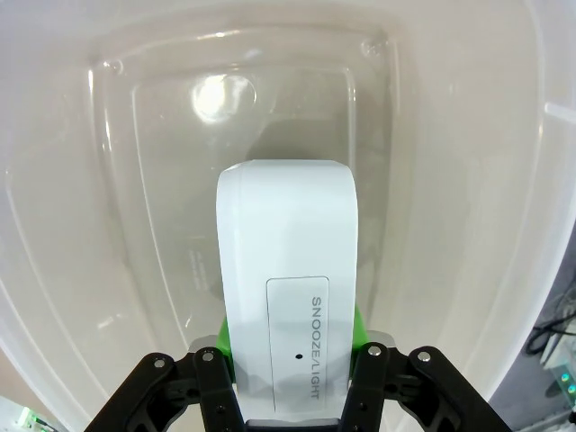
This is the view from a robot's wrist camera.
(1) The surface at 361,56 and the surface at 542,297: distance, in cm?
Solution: 23.1 cm.
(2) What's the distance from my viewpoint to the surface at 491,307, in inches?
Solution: 8.2 in.
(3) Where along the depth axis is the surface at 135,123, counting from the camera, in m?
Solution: 0.165 m.
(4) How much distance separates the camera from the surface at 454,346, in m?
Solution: 0.227 m.
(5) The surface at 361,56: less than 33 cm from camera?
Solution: Yes.
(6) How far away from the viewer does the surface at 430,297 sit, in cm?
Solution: 20.3 cm.
